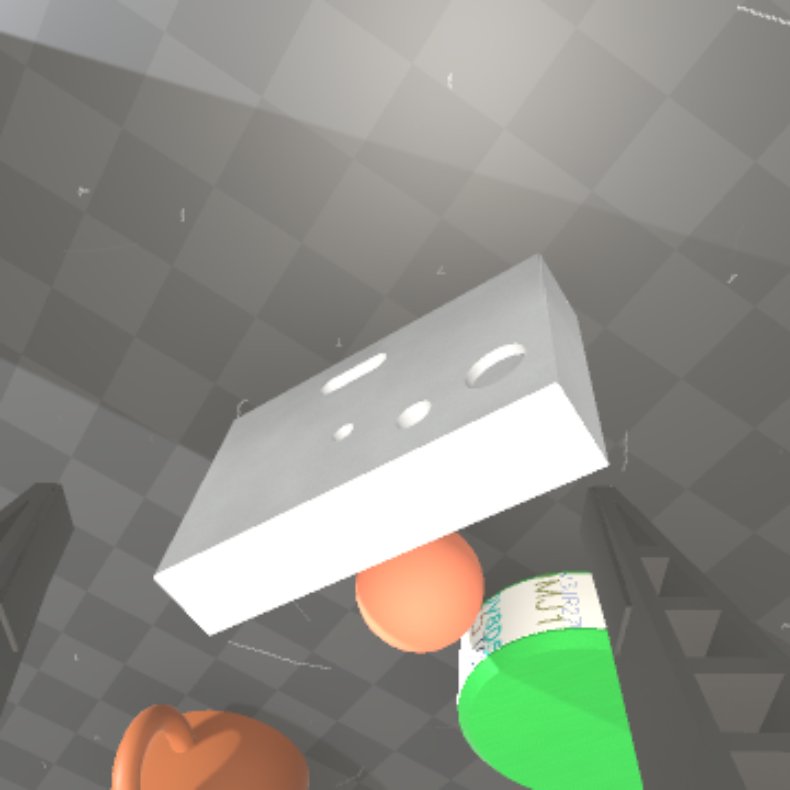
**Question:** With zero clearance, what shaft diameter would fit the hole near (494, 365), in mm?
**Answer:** 16mm.

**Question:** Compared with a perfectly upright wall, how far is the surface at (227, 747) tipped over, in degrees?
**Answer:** 5°.

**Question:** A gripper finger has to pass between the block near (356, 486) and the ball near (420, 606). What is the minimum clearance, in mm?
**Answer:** 31mm.

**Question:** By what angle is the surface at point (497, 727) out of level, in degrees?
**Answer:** 0°.

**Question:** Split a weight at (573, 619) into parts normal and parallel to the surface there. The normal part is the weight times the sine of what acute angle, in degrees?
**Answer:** 2°.

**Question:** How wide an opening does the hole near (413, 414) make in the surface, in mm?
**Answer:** 10mm.

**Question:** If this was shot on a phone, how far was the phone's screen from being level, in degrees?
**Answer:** 31°.

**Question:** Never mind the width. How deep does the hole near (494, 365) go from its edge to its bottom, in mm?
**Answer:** 3mm.

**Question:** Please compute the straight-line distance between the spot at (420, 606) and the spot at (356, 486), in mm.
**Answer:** 81mm.

